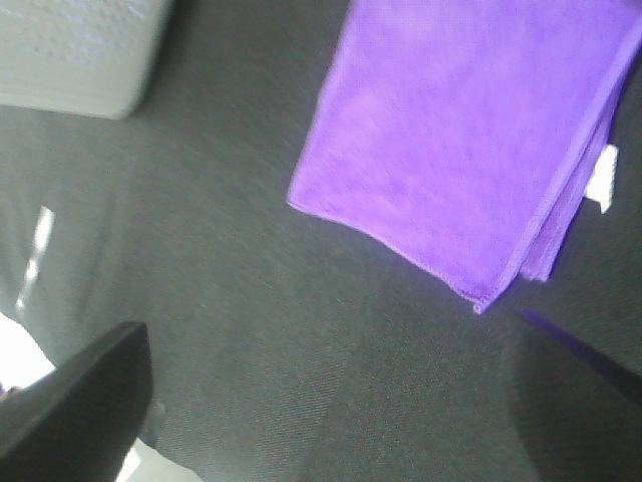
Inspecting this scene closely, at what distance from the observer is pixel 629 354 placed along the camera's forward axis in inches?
10.15

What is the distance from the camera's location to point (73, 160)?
1.581ft

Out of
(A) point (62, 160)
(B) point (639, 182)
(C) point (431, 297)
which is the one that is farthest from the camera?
(A) point (62, 160)

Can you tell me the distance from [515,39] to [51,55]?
296 mm

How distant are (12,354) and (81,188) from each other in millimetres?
227

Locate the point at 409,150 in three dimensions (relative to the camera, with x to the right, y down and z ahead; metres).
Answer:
(0.055, -0.046, 0.312)

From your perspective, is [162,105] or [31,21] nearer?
[31,21]

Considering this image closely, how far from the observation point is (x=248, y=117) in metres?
0.373

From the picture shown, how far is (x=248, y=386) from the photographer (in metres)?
0.389

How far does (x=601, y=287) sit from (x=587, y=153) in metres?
0.070

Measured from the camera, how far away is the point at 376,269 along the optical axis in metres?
0.328

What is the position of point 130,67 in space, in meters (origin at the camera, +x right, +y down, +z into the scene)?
(-0.150, -0.123, 0.398)

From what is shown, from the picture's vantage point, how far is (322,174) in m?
0.343

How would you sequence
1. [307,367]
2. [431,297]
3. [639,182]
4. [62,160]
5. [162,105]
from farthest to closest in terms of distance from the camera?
[62,160] → [162,105] → [307,367] → [431,297] → [639,182]

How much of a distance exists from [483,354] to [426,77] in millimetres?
168

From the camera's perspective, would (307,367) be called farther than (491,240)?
Yes

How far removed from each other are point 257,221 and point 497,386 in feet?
0.641

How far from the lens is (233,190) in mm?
384

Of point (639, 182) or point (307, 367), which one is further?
point (307, 367)

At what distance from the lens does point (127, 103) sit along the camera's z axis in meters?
0.422

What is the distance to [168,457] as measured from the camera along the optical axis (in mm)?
440

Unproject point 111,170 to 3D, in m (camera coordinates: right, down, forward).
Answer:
(-0.188, -0.048, 0.454)

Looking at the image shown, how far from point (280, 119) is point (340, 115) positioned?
0.048 m
